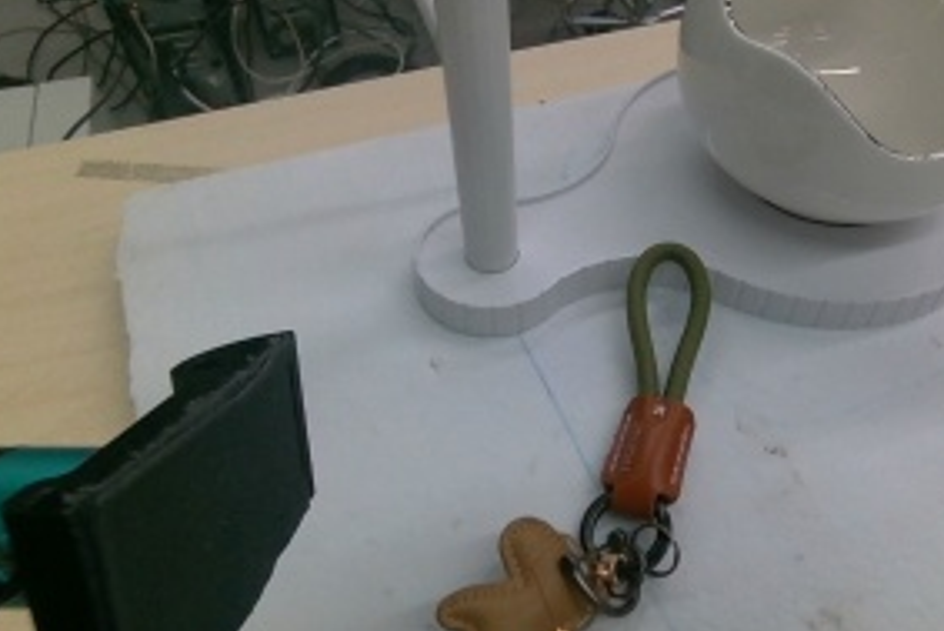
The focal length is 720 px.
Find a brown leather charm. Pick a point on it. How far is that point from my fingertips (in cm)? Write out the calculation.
Where the fingertips would meet: pixel (643, 364), depth ~ 11.2 cm
Brown leather charm: pixel (642, 472), depth ~ 21.6 cm
Forward = object depth - fingertip depth = 21.6 - 11.2 = 10.4 cm
Right of the fingertips ~ 1.0 cm
Down from the fingertips ~ 3.8 cm
Straight-line distance = sqrt(forward**2 + right**2 + down**2) = sqrt(10.4**2 + 1.0**2 + 3.8**2) = 11.1 cm
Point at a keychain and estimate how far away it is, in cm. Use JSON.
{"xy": [522, 615], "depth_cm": 18.7}
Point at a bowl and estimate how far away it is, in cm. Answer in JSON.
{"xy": [878, 35], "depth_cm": 30.5}
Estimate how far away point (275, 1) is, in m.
1.479
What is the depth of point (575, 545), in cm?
20.4
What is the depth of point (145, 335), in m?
0.256
